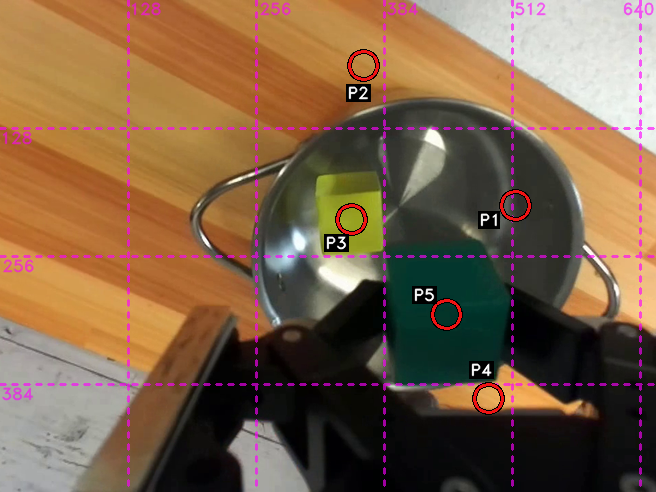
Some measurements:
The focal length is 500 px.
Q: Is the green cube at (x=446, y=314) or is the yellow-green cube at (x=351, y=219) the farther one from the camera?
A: yellow-green cube
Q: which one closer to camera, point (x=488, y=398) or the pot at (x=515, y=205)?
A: pot at (x=515, y=205)
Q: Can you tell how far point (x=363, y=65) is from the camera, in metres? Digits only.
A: 0.23
